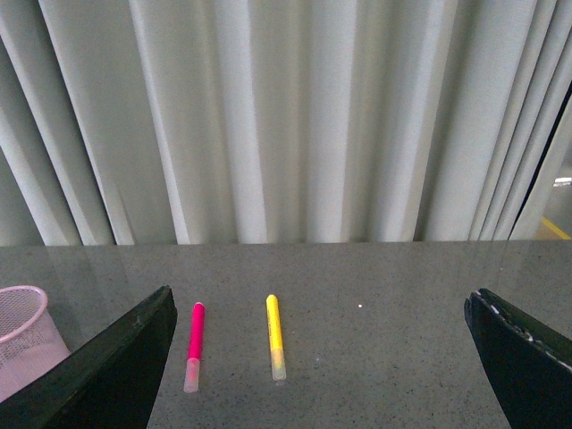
- lens-to-yellow marker at (274, 332) distance: 18 in.
- lens-to-pink pen distance: 17 in.
- in-plane offset from the gripper's centerline to the pink pen: 5 in to the left / 11 in down.
- the yellow marker at (274, 332) in-plane TCP correction: 1 in to the left / 11 in down.
